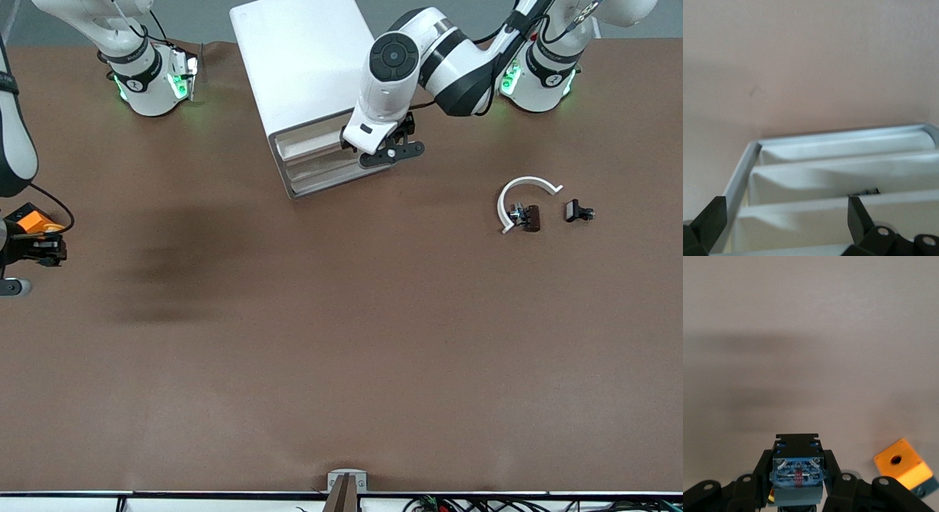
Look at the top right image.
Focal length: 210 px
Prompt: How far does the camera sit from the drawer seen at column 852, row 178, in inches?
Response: Maybe 10.5 in.

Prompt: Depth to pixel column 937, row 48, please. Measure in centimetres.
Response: The camera is 28.7 cm from pixel column 937, row 48.

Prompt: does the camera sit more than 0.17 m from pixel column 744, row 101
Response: yep

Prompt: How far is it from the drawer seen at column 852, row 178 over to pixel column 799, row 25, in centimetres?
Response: Close to 21.2 cm.

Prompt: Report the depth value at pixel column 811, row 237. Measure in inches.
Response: Close to 8.1 in.

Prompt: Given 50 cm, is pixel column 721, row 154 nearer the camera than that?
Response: yep

